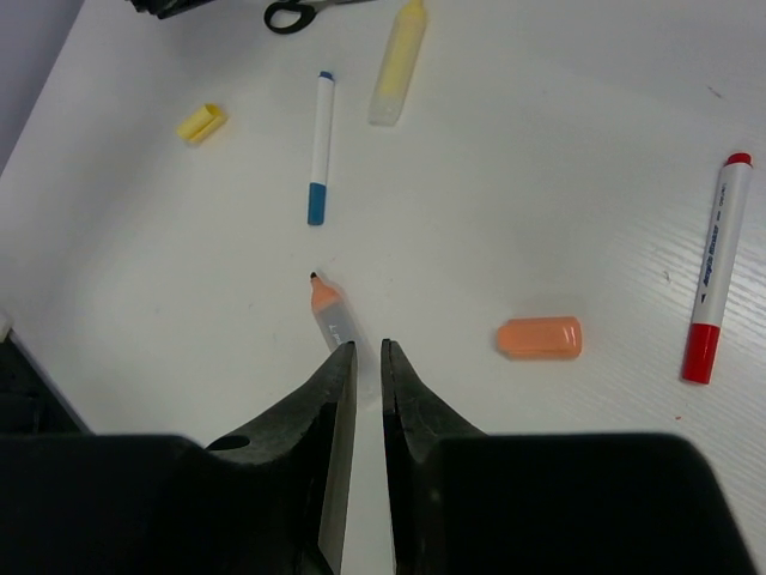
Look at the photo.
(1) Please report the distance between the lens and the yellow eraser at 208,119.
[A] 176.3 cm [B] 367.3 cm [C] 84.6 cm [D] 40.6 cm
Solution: [D] 40.6 cm
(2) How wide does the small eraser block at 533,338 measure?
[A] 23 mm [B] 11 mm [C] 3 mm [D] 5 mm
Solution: [A] 23 mm
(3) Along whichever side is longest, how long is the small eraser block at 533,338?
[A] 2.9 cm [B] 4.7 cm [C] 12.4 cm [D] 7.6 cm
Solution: [B] 4.7 cm
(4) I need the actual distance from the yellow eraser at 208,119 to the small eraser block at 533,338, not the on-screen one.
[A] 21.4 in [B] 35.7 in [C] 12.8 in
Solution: [C] 12.8 in
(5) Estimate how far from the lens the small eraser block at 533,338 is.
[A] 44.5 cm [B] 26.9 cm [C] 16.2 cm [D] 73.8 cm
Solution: [B] 26.9 cm
